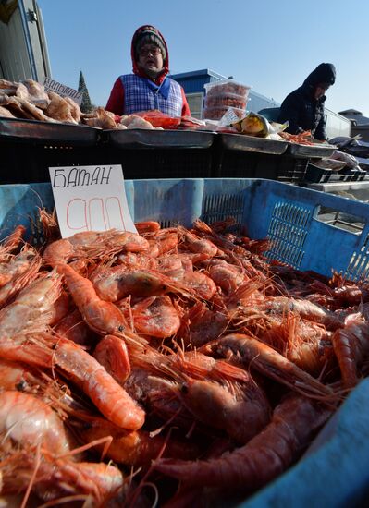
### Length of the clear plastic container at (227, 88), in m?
approx. 0.18 metres

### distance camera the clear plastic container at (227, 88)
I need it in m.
approx. 1.35 metres

